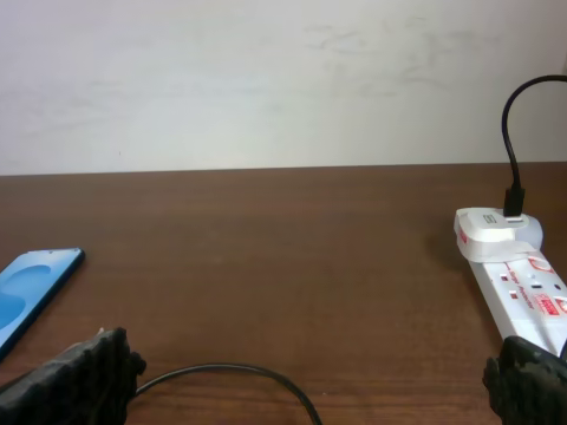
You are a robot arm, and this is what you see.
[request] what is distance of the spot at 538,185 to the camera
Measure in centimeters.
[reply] 51.2
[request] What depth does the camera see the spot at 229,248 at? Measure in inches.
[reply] 17.4
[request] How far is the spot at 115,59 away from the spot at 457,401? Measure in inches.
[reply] 23.9
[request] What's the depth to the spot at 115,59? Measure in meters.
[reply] 0.581
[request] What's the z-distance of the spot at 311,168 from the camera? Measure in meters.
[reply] 0.625
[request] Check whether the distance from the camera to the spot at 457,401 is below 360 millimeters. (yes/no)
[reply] yes
